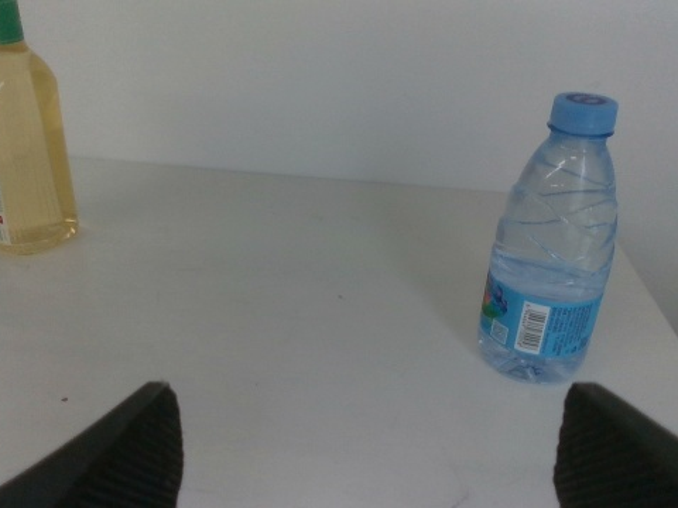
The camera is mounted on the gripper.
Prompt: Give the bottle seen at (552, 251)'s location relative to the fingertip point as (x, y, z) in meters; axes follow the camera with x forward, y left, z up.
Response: [0.229, -0.109, 0.032]

